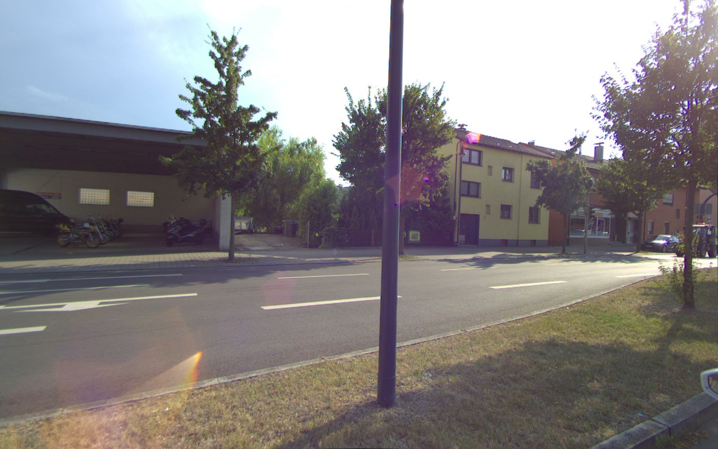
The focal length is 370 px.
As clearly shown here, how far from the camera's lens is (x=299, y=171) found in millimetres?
28324

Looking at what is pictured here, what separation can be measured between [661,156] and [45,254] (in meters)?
18.1

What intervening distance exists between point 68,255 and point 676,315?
56.6 feet

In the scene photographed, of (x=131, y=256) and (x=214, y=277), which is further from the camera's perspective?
(x=131, y=256)

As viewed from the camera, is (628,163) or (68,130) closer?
(628,163)

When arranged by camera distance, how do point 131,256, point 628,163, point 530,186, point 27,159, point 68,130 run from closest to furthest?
point 628,163 < point 131,256 < point 68,130 < point 27,159 < point 530,186

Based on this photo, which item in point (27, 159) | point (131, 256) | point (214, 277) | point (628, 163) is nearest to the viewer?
point (628, 163)

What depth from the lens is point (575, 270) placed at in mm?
13136

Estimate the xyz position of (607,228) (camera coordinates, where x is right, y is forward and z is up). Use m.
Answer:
(25.79, 38.68, -0.11)

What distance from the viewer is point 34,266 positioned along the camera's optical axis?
10.9m

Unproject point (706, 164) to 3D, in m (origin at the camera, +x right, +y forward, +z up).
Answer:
(5.57, 5.96, 0.97)

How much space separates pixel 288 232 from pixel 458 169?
1226 centimetres

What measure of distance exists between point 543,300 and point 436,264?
6570 millimetres

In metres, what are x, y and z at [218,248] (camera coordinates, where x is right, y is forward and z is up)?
(-6.66, 17.16, -0.95)

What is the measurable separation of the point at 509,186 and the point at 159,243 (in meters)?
24.0

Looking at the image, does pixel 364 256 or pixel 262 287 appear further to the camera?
pixel 364 256

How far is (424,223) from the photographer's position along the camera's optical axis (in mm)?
24977

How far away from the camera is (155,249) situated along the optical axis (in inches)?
626

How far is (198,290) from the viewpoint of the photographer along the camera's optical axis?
773cm

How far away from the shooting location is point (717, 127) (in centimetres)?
571

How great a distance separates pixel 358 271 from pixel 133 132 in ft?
37.7

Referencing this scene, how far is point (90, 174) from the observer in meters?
30.6

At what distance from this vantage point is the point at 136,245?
1684 cm
